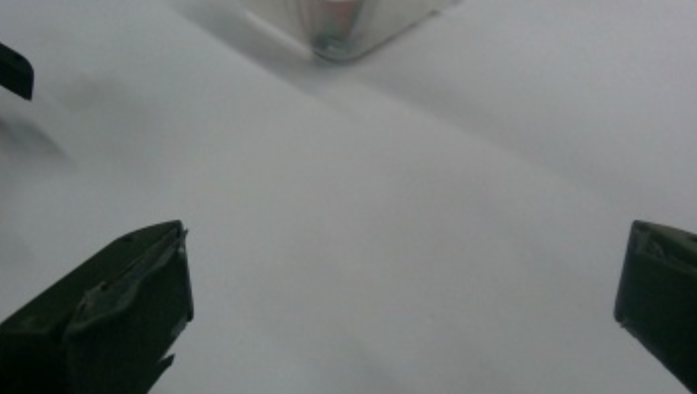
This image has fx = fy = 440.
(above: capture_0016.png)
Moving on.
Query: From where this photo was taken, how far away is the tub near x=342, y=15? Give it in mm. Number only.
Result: 264
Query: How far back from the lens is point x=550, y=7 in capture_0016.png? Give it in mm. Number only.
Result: 338
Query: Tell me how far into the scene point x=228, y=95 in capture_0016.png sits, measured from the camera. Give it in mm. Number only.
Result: 288
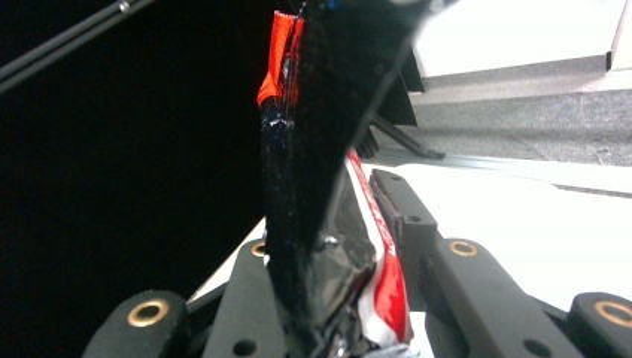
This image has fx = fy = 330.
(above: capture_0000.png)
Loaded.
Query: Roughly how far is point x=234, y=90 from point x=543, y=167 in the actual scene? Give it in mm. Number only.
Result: 1056
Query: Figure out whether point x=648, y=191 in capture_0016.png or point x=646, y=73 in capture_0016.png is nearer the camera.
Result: point x=648, y=191 in capture_0016.png
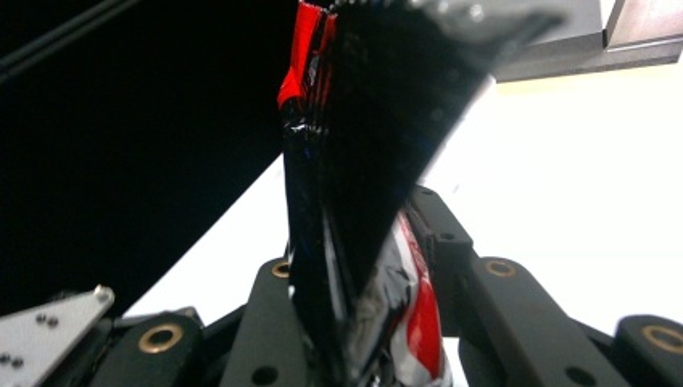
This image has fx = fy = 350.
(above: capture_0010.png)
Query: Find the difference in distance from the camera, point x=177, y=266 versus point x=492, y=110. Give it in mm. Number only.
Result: 125
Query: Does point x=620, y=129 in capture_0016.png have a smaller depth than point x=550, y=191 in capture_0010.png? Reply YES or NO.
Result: YES
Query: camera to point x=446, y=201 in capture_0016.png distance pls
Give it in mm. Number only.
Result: 227
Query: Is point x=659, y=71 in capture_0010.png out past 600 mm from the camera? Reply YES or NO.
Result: NO
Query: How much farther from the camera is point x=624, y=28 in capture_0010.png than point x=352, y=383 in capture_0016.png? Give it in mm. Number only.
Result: 1253
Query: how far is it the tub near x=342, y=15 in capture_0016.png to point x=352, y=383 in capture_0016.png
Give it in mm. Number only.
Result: 205
